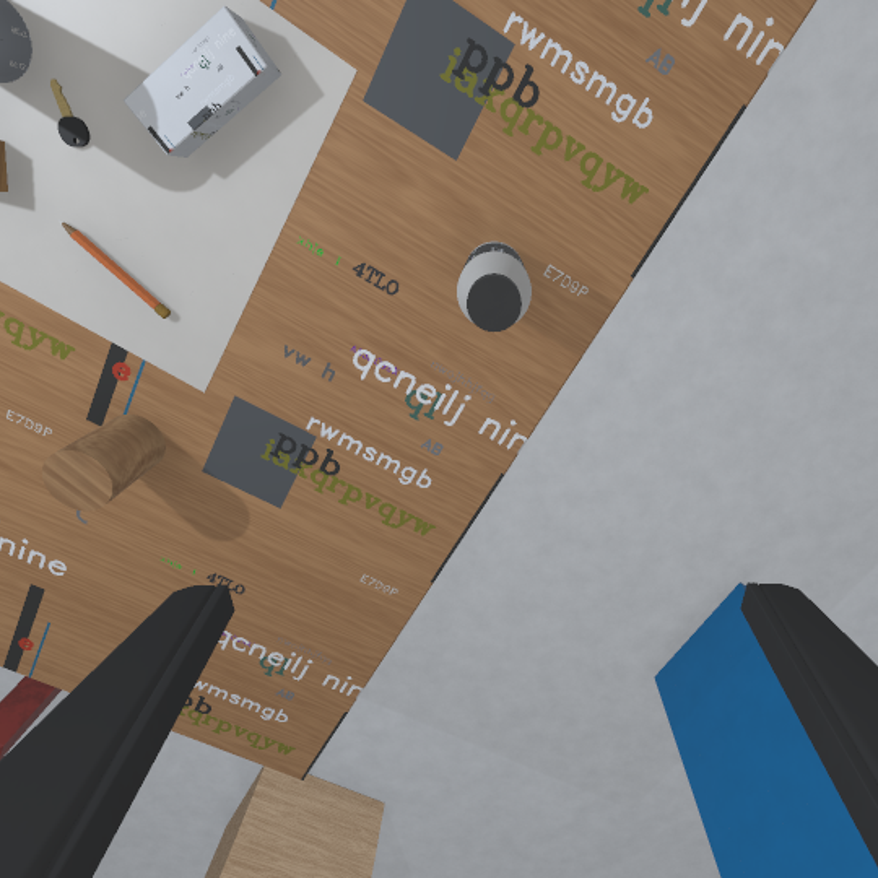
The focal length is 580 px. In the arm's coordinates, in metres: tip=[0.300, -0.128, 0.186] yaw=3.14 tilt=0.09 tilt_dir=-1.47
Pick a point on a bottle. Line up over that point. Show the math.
Bottle: pixel (493, 290)
Going straight down, the gripper lands at: (493, 300)
Error right in the picture ≈ 0.000 m
Error up in the picture ≈ 0.005 m
Picture right, in the arm's axes = (cos(yaw), sin(yaw)) = (cos(3.14), sin(3.14)) = (-1.000, 0.002)
Picture up, in the arm's axes = (-sin(yaw), cos(yaw)) = (-0.002, -1.000)
Move = error right * picture right + error up * picture up = 0.000 * (-1.000, 0.002) + 0.005 * (-0.002, -1.000) = (0.000, -0.005) m
Target = tip + move = (0.300, -0.128) + (0.000, -0.005) = (0.300, -0.133) m
Length of the move = sqrt(0.000^2 + (-0.005)^2) = 0.005 m
Lined up before moving (within 0.02 m)? 0.005 < 0.02, so yes
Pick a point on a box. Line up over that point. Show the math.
Box: pixel (202, 85)
Going straight down, the gripper lands at: (493, 300)
Error right in the picture ≈ -0.188 m
Error up in the picture ≈ 0.117 m
Picture right, in the arm's axes = (cos(yaw), sin(yaw)) = (cos(3.14), sin(3.14)) = (-1.000, 0.002)
Picture up, in the arm's axes = (-sin(yaw), cos(yaw)) = (-0.002, -1.000)
Move = error right * picture right + error up * picture up = -0.188 * (-1.000, 0.002) + 0.117 * (-0.002, -1.000) = (0.188, -0.117) m
Target = tip + move = (0.300, -0.128) + (0.188, -0.117) = (0.488, -0.245) m
Length of the move = sqrt(0.188^2 + (-0.117)^2) = 0.221 m
Lined up before moving (within 0.02 m)? 0.221 >= 0.02, so no
